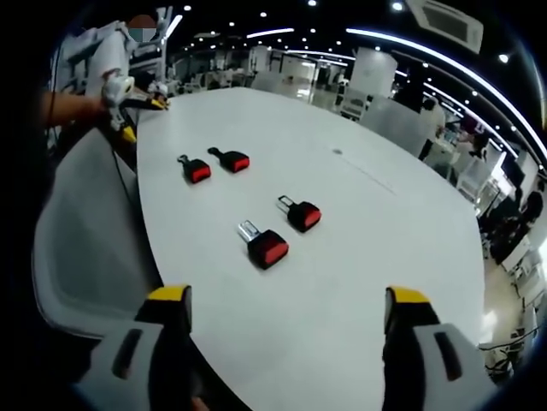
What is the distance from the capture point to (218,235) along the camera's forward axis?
0.290m

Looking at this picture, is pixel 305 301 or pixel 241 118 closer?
pixel 305 301

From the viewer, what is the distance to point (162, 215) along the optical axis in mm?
299

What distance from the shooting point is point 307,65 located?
13.722 feet

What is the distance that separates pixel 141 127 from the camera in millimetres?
639

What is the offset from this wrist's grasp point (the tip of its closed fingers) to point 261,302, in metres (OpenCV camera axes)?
(-0.029, 0.065, 0.097)

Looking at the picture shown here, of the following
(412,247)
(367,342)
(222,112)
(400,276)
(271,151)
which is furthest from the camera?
(222,112)

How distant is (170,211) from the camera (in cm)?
30.8

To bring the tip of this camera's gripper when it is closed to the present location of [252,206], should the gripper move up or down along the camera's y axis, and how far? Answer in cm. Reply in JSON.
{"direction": "up", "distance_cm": 6.7}

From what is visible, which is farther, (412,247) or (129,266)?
(412,247)

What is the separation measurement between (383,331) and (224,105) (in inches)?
47.14

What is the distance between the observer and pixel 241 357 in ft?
0.536

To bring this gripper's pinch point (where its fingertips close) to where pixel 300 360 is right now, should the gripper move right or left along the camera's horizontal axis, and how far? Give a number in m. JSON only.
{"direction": "right", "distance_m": 0.023}

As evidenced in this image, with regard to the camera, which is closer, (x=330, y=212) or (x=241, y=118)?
(x=330, y=212)

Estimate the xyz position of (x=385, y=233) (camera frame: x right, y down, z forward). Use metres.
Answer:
(0.235, 0.053, 0.350)

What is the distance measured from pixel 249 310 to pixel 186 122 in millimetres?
789

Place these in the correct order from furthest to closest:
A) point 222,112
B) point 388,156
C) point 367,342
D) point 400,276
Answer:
point 222,112
point 388,156
point 400,276
point 367,342

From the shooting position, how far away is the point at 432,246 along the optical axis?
0.343 metres

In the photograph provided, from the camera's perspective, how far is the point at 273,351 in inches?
6.90

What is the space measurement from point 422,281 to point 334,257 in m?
0.218

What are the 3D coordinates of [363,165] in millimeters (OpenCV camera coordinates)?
(294, -152, 569)

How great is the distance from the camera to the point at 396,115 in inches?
32.77

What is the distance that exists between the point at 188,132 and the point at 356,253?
68.1cm

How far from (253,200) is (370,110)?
3.620 feet

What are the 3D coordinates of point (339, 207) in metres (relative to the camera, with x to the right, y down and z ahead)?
(0.134, -0.004, 0.387)

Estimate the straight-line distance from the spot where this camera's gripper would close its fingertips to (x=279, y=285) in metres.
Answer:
0.129

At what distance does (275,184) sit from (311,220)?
0.141 metres
